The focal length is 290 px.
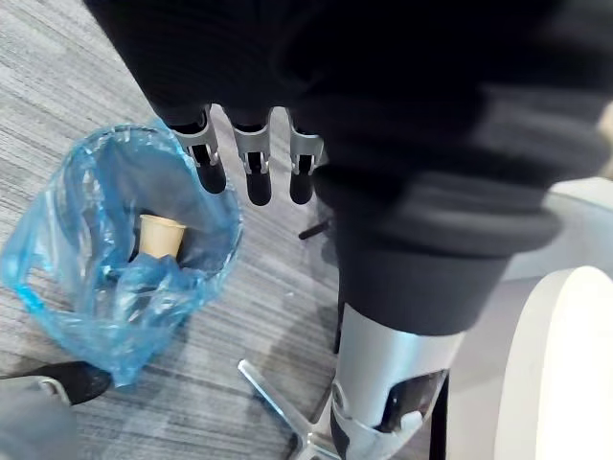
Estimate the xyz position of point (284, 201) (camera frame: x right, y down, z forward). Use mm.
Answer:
(-80, -100, 781)

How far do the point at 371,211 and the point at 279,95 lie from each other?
0.120 feet

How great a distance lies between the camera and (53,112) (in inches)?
20.65

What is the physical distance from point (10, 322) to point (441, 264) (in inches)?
25.42

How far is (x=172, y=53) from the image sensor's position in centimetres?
6.5

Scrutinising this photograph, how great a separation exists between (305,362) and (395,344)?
2.320 feet

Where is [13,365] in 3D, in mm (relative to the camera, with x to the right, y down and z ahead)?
(-460, 194, 438)

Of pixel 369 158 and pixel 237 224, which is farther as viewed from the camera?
pixel 237 224

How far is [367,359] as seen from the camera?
8.2 cm

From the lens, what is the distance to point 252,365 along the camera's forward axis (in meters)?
0.649

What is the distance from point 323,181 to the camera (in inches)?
2.81

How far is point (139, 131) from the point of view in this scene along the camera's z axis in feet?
1.204

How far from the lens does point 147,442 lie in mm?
523

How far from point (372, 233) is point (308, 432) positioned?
2.315ft

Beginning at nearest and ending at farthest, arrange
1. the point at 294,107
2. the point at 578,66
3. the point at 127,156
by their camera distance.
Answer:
1. the point at 578,66
2. the point at 294,107
3. the point at 127,156

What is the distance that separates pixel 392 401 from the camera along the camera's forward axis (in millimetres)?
86
